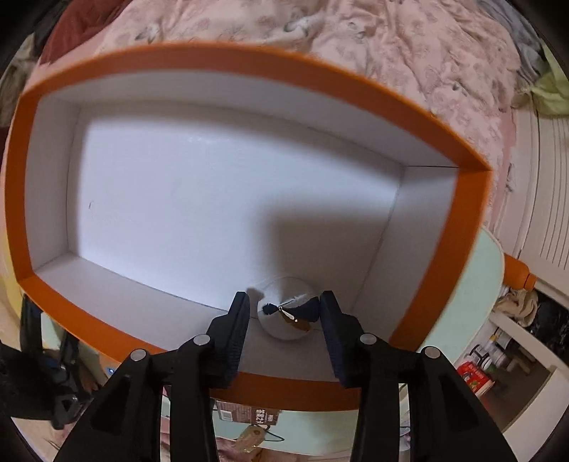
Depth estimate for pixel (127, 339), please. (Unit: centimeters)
Approximately 8.9 cm

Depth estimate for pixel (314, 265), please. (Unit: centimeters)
Approximately 12.8 cm

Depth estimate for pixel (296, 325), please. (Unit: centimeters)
Approximately 12.4 cm

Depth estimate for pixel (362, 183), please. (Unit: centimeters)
Approximately 11.7 cm

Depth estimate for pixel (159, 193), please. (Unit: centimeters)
Approximately 11.1 cm

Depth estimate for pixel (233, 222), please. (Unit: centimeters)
Approximately 11.8 cm

